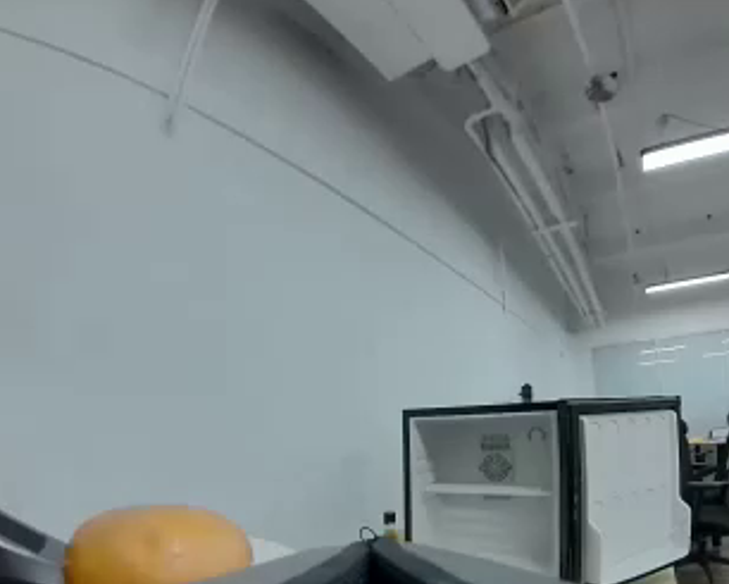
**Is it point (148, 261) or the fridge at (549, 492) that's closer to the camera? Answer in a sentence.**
Looking at point (148, 261) and the fridge at (549, 492), what sits nearer the lens is the fridge at (549, 492).

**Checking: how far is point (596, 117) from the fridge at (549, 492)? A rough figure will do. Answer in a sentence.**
The distance separating point (596, 117) and the fridge at (549, 492) is roughly 319 cm.

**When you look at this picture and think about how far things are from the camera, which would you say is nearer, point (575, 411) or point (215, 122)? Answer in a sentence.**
Of point (575, 411) and point (215, 122), the camera is closer to point (575, 411).

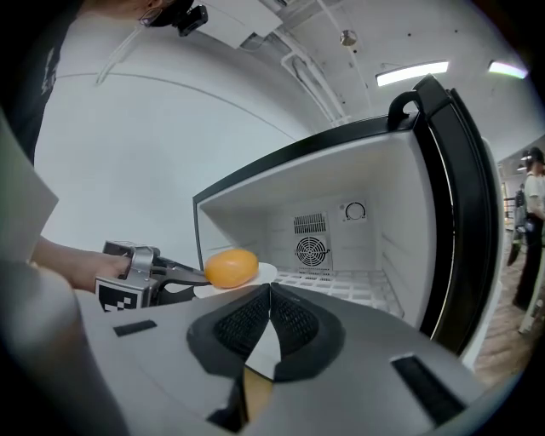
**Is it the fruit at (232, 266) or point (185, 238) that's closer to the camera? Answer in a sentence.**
Looking at the fruit at (232, 266) and point (185, 238), what sits nearer the lens is the fruit at (232, 266).

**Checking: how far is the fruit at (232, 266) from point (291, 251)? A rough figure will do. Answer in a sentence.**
The distance separating the fruit at (232, 266) and point (291, 251) is roughly 21 cm.

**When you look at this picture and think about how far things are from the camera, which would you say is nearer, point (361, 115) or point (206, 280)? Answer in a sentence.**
Of point (361, 115) and point (206, 280), the camera is closer to point (206, 280).

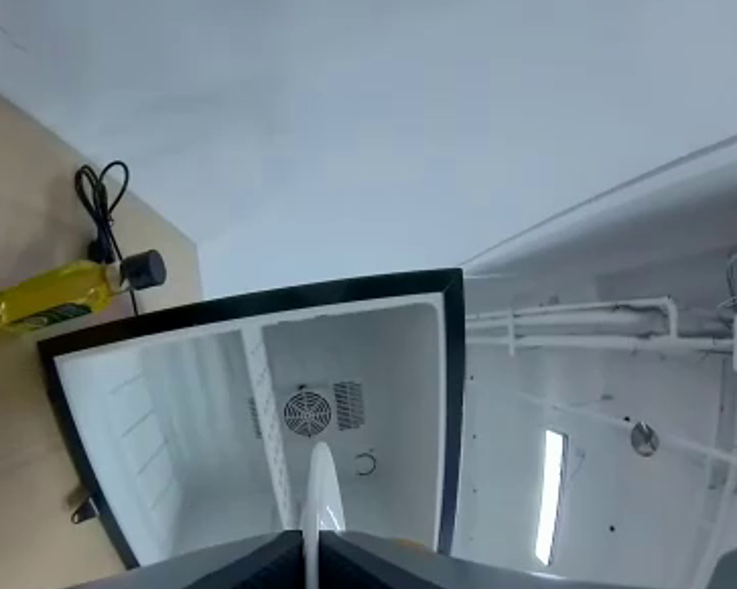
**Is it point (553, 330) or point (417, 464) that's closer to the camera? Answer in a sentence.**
Looking at point (553, 330) and point (417, 464), what sits nearer the lens is point (417, 464).

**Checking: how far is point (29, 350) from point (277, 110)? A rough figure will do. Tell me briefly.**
The distance separating point (29, 350) and point (277, 110) is roughly 49 cm.

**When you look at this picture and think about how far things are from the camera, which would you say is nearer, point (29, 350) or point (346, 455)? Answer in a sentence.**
Of point (29, 350) and point (346, 455), the camera is closer to point (29, 350).

